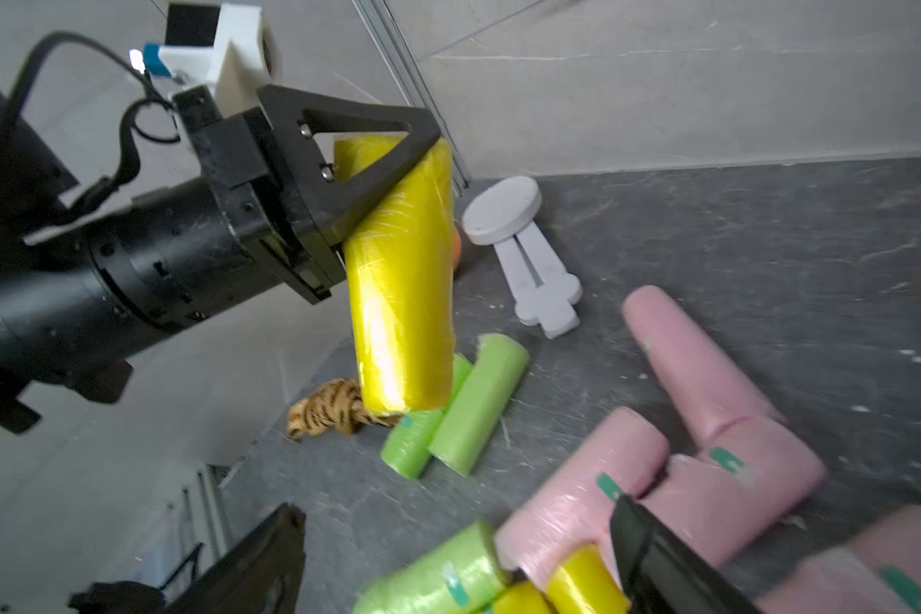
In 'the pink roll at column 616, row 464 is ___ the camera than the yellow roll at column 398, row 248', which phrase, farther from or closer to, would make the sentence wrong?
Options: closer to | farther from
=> closer to
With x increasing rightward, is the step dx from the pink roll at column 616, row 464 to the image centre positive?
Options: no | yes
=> no
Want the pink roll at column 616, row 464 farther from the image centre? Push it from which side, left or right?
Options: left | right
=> left
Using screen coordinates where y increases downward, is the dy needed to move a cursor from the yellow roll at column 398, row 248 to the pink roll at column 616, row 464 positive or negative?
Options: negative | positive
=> positive
